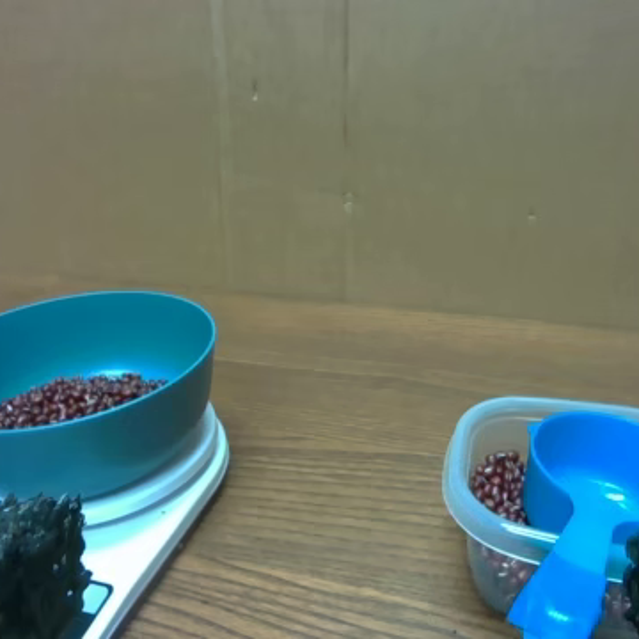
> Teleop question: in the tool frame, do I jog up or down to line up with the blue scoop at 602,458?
down
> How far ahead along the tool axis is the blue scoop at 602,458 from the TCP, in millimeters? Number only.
193
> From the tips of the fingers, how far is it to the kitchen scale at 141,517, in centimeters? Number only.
26.8
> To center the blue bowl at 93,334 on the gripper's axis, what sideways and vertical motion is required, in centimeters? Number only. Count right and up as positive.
(-20.0, -11.3)
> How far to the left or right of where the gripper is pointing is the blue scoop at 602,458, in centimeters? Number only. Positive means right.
+13.3
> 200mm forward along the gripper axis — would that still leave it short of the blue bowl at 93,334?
yep
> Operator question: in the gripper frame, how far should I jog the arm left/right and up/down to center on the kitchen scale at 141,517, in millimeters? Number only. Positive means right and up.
(-126, -163)
